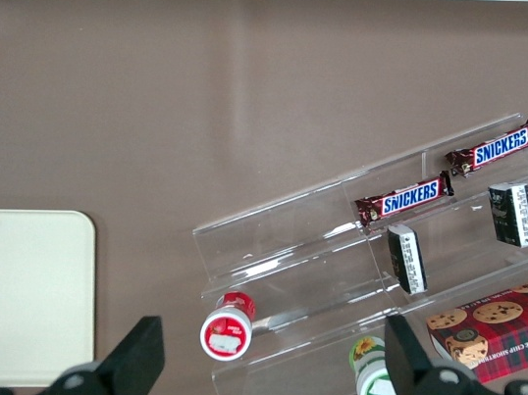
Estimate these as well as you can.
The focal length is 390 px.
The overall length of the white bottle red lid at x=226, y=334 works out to 7.6 centimeters.
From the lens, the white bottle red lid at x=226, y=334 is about 40.3 centimeters away.
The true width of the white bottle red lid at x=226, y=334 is 4.9 centimeters.
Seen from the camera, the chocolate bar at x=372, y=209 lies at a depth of 49.5 centimeters.
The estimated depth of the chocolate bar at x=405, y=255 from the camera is 43.4 centimeters.
